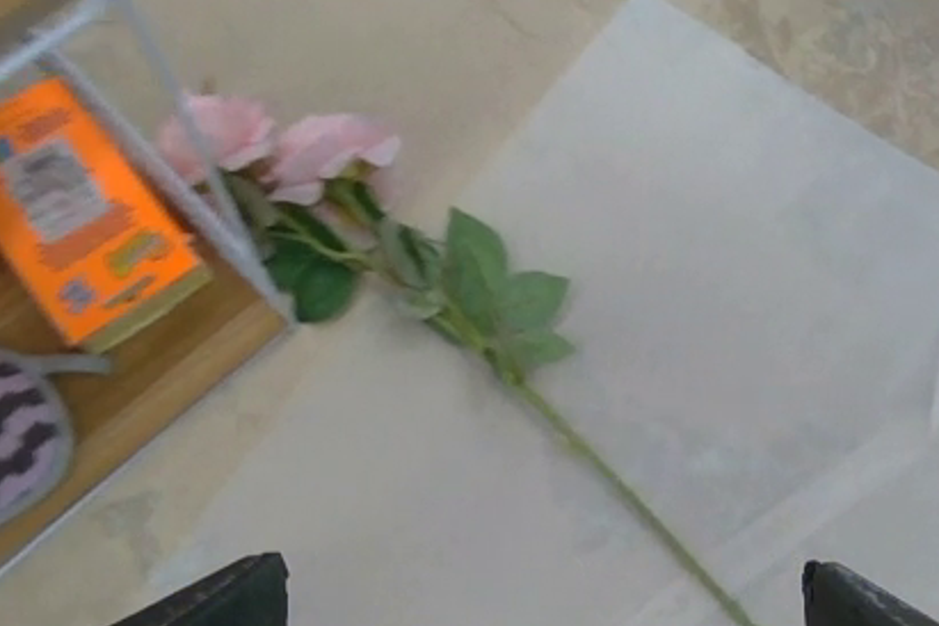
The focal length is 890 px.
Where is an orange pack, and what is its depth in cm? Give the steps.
Pixel: (90, 241)
Opposite edges: (5, 255), (132, 165)
Span in the image = sqrt((132 - 5)^2 + (255 - 165)^2) = 156 px
Actual span: about 7.2 cm
Distance from the camera = focal length * actual span / span in the image = 890 * 7.2 / 156 = 41.1 cm
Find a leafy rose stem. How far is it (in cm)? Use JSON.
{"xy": [471, 252], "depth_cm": 49.0}
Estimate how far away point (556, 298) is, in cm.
48.1
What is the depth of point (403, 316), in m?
0.495
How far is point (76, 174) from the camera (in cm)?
43.0
